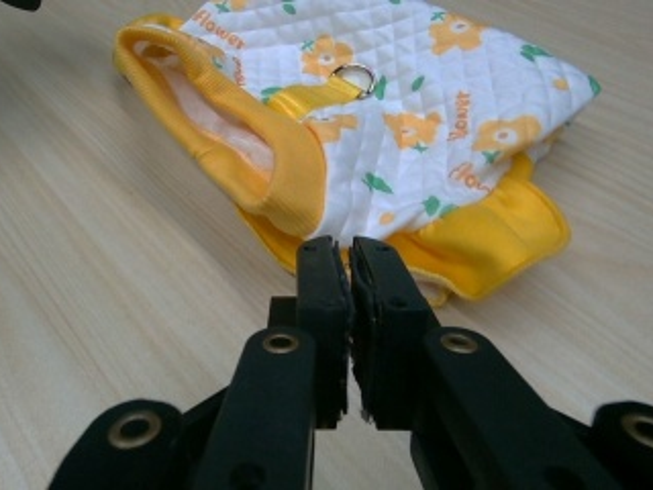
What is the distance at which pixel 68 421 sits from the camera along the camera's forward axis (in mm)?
146

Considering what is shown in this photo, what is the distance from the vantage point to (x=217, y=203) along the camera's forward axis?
0.205 meters

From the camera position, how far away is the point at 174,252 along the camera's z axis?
188mm

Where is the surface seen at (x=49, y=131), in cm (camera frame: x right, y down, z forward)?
(-15.1, -6.2, 23.3)

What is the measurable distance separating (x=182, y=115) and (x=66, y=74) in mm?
138

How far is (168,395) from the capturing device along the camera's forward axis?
5.98 inches

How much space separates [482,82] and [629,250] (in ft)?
0.316

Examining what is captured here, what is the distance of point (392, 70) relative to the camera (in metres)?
0.229

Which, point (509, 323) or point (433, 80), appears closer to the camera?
point (509, 323)

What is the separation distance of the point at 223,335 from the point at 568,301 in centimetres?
13.4

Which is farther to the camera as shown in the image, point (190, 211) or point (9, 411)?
point (190, 211)

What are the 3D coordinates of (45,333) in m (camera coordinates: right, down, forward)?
(-0.108, 0.034, 0.164)

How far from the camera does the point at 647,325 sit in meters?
0.172

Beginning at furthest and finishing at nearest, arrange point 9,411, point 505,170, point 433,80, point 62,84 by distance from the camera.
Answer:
point 62,84, point 433,80, point 505,170, point 9,411

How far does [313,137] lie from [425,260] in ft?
0.220

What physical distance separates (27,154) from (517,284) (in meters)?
0.244

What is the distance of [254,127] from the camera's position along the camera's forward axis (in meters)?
0.175

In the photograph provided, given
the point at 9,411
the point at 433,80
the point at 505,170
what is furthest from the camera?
the point at 433,80

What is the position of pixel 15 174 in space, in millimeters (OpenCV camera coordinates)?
(-156, -35, 214)

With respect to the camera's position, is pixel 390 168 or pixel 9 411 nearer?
pixel 9 411

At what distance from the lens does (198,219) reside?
0.199 meters

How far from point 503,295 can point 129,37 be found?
189 mm

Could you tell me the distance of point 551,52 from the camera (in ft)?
0.920
